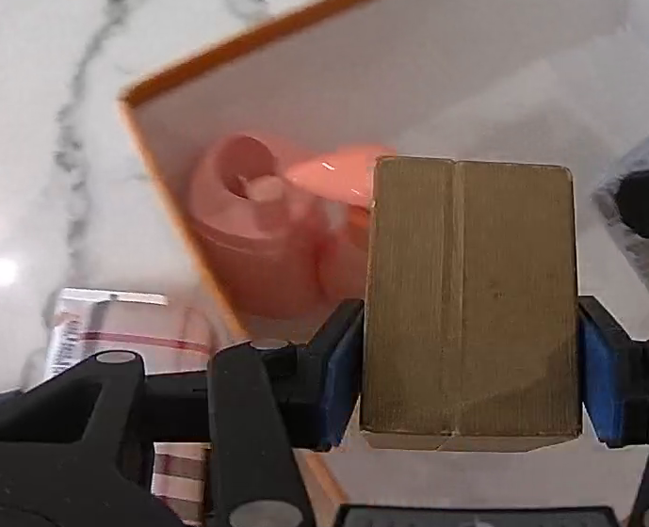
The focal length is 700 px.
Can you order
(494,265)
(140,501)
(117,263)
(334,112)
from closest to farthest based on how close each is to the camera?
(140,501) < (494,265) < (334,112) < (117,263)

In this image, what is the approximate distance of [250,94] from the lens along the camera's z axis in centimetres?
27.4

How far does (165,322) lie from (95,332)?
0.100ft

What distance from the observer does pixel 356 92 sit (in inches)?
12.13

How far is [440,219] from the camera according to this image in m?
0.131

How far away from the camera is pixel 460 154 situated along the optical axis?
350 mm

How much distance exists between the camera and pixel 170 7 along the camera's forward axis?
0.427m

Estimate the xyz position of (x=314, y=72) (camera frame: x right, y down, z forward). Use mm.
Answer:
(-5, -78, 283)

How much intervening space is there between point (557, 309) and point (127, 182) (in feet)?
0.950

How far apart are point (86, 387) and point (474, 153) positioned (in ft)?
0.937

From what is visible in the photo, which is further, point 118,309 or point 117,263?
point 117,263

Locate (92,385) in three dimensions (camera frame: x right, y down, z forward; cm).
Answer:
(-3.3, 1.8, 9.6)

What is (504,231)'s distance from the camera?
129mm

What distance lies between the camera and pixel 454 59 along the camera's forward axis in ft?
1.069

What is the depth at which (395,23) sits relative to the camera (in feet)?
0.932

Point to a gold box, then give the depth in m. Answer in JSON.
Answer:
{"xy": [470, 301], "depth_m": 0.126}

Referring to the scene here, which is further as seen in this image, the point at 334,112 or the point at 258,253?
the point at 334,112
